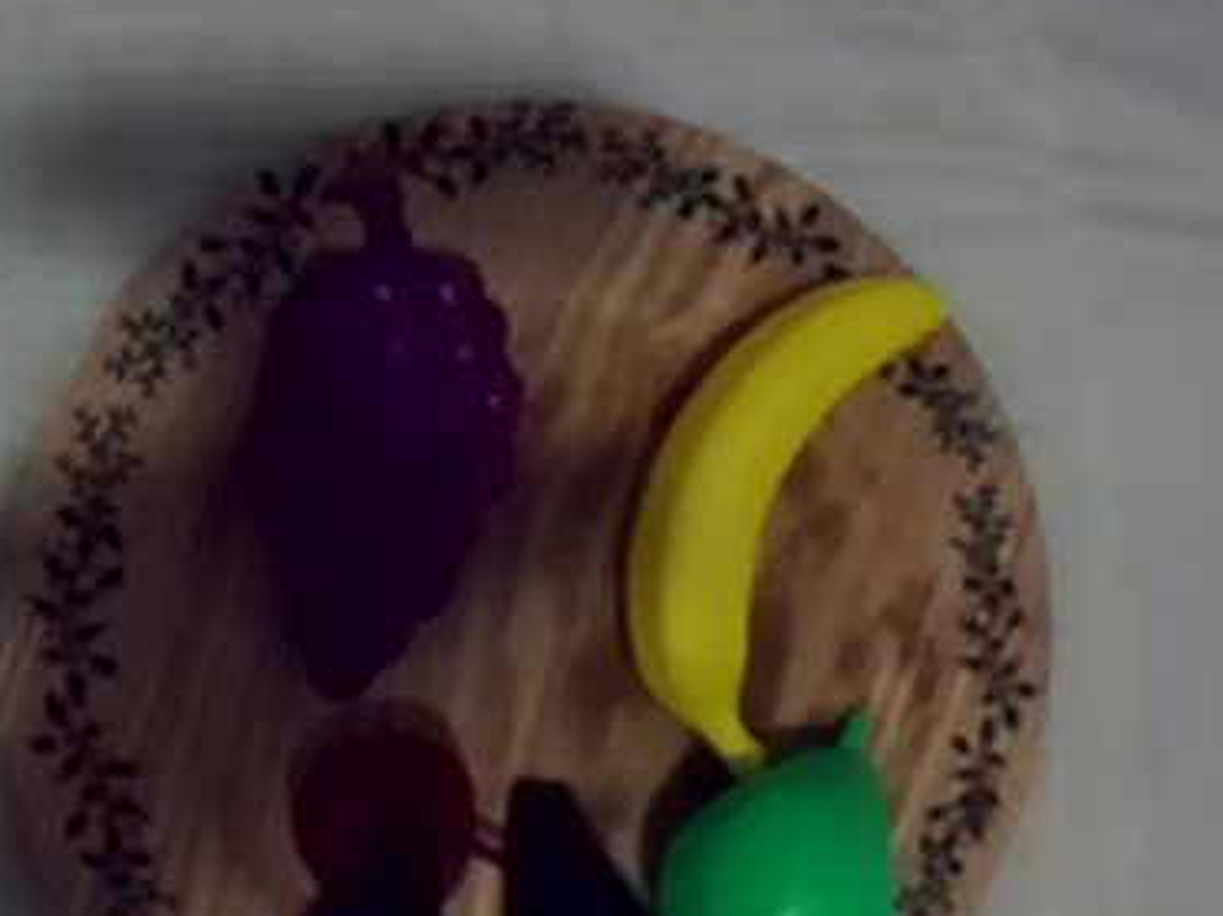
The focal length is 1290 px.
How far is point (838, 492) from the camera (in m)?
0.39
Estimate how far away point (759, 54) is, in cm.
39.1
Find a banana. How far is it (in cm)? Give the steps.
Location: (825, 341)
Endpoints: (666, 708), (842, 281)
Apparent span = √((842 - 666)² + (708 - 281)²) = 462 px
Physical span ≈ 13.2 cm
Distance = focal length · physical span / apparent span = 1290 · 13.2 / 462 = 36.9 cm
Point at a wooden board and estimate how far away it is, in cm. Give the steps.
Location: (641, 232)
Endpoints: (46, 420), (625, 659)
Apparent span = √((625 - 46)² + (659 - 420)²) = 626 px
Physical span ≈ 17.7 cm
Distance = focal length · physical span / apparent span = 1290 · 17.7 / 626 = 36.5 cm
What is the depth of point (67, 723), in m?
0.32
